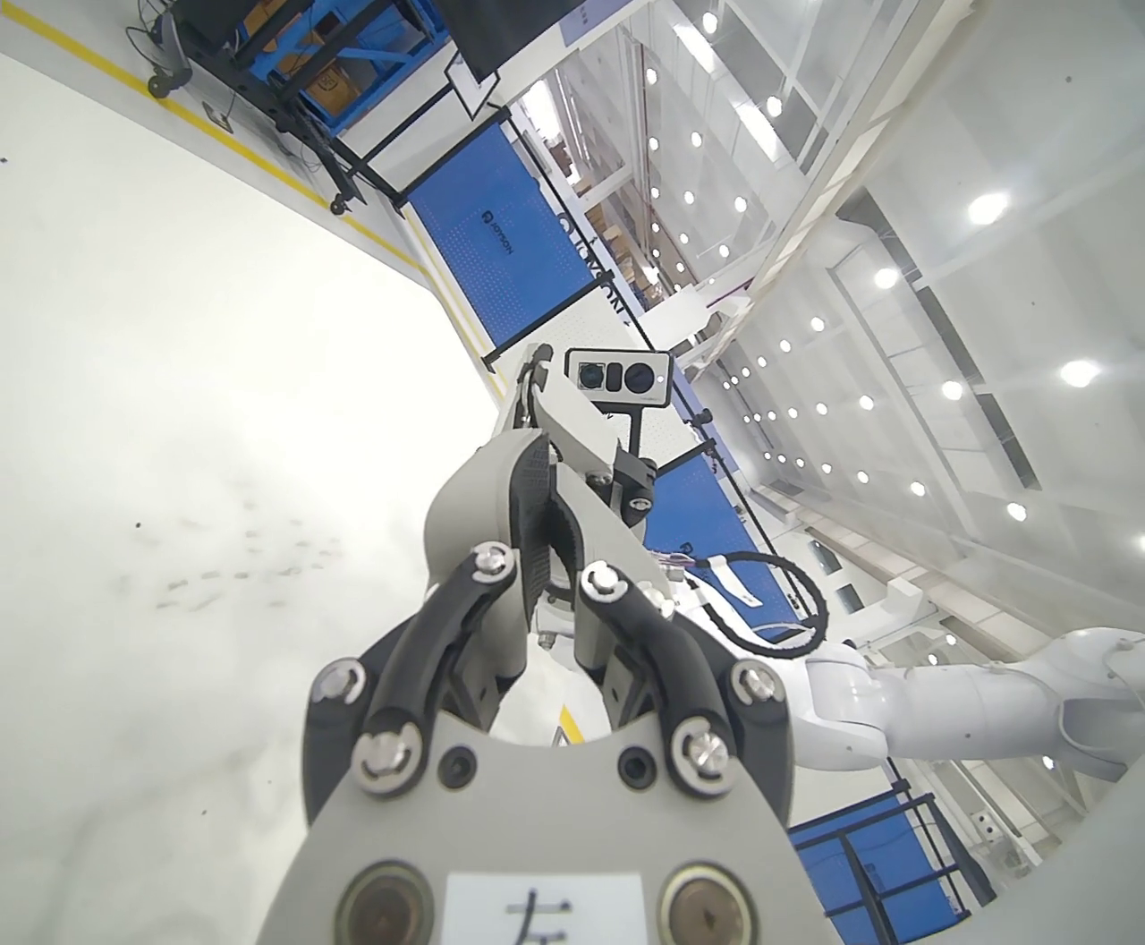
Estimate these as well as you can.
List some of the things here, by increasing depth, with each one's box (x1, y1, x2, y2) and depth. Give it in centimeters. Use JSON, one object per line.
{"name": "blue partition panel", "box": [789, 796, 960, 945], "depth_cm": 190.9}
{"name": "cardboard box", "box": [244, 0, 360, 117], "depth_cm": 241.4}
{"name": "ceiling light", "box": [968, 192, 1009, 226], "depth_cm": 284.1}
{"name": "blue partition panel", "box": [645, 455, 798, 626], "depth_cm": 322.5}
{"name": "blue partition panel", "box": [410, 123, 593, 345], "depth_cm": 327.0}

